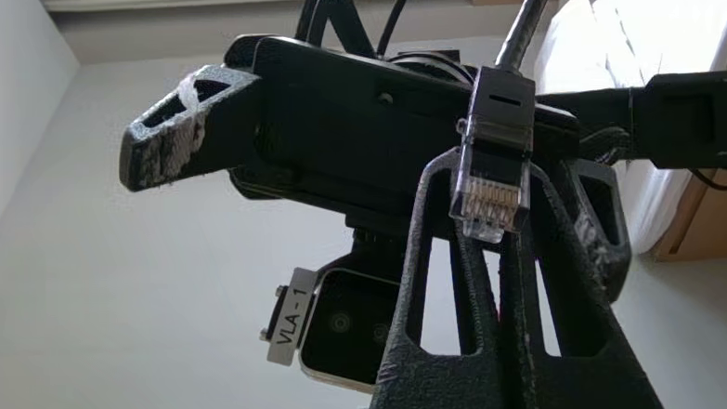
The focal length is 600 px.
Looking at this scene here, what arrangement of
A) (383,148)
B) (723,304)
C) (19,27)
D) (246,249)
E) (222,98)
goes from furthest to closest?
(19,27) → (246,249) → (723,304) → (383,148) → (222,98)

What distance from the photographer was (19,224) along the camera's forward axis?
7.285 ft

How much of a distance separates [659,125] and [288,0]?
7.452 feet

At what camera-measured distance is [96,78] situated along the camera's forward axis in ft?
8.92

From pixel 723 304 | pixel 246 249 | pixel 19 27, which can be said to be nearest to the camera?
pixel 723 304

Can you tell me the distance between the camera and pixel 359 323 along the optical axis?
245 millimetres

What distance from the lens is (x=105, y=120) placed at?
99.34 inches

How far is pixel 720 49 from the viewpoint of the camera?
113.6 cm

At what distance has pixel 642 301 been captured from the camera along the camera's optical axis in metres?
1.66

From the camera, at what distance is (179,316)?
74.30 inches

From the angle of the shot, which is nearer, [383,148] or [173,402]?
[383,148]

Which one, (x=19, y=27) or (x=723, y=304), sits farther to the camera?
(x=19, y=27)

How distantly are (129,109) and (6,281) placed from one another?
0.82 m

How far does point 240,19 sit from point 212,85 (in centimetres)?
260.9

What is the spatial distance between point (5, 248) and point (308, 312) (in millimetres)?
2240

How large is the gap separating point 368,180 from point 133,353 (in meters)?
1.81

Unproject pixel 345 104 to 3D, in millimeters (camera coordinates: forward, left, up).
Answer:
(203, 6, 33)

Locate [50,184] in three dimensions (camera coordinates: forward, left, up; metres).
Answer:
(2.332, 1.132, 0.075)

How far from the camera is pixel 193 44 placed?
272.2 centimetres

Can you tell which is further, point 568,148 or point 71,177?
point 71,177

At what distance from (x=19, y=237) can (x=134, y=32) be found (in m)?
1.01

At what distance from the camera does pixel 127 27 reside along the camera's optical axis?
105.68 inches

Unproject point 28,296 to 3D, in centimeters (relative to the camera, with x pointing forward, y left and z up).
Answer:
(201.8, 104.2, -28.8)
